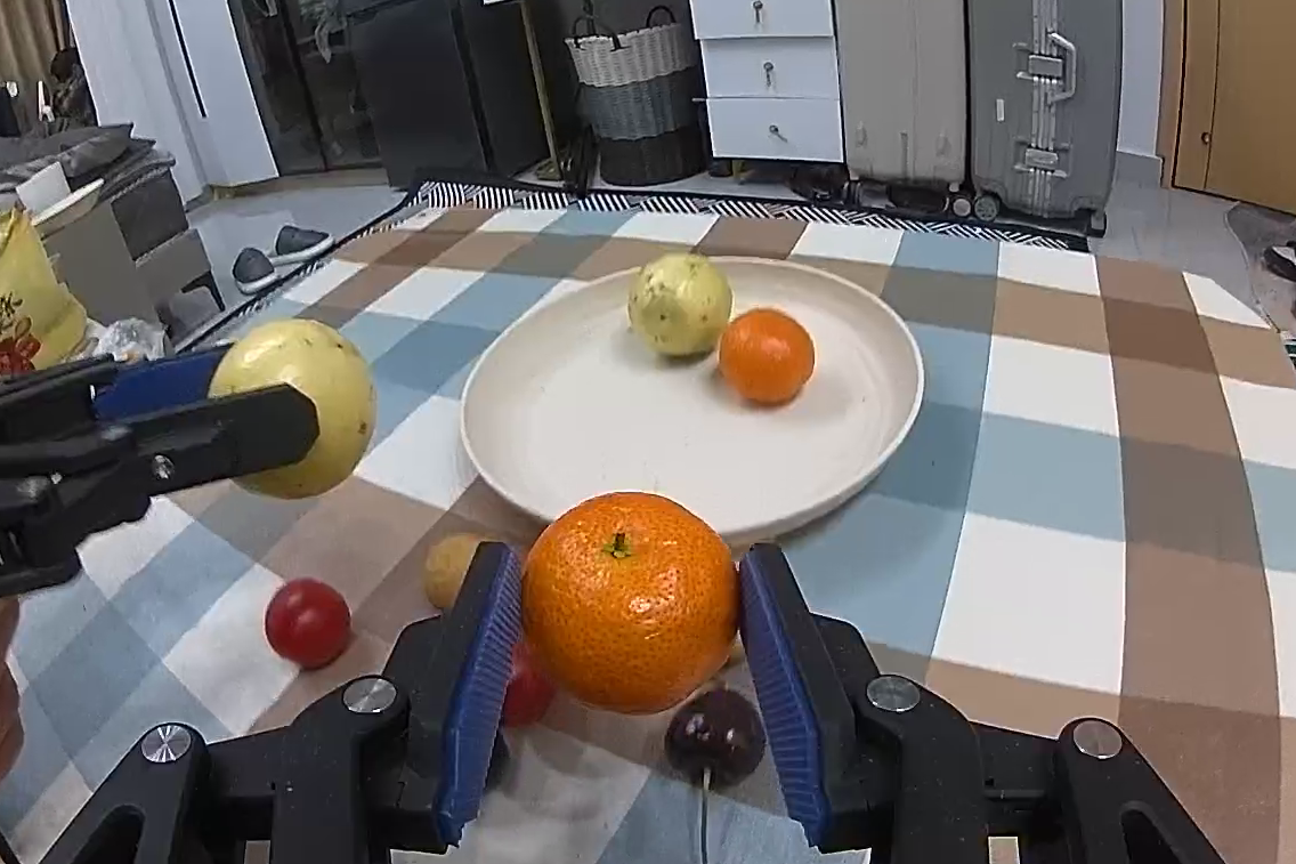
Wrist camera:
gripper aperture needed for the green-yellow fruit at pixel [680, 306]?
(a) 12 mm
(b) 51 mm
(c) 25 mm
b
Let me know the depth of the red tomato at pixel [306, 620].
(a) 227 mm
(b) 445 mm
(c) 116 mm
a
